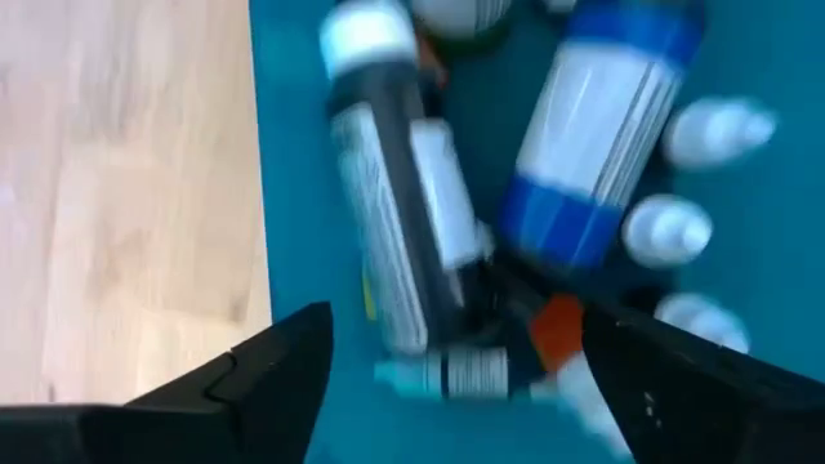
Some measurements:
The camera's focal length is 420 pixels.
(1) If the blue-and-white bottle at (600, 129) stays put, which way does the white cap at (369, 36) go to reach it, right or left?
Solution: right
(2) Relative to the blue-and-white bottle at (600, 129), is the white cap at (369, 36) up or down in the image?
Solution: up
